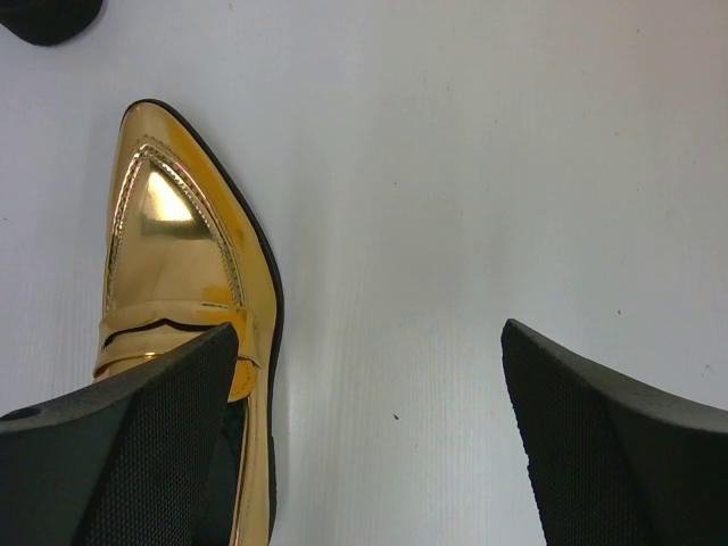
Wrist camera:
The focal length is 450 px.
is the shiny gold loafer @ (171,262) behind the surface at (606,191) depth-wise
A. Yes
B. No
B.

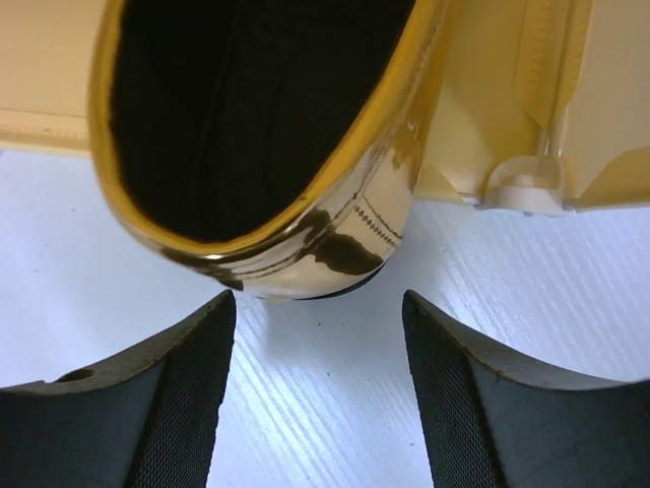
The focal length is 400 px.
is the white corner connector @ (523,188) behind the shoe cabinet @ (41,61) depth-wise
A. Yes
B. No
B.

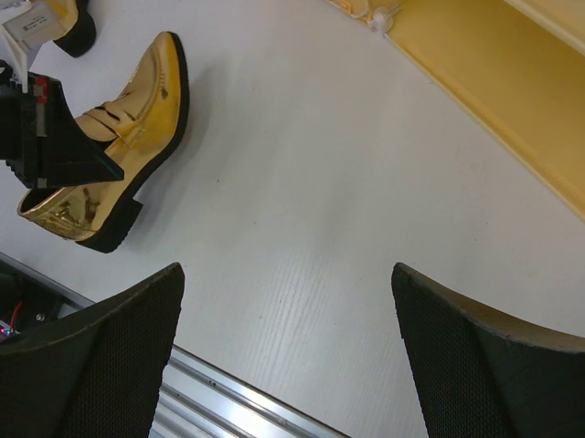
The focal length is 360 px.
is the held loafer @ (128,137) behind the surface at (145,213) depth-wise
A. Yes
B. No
B.

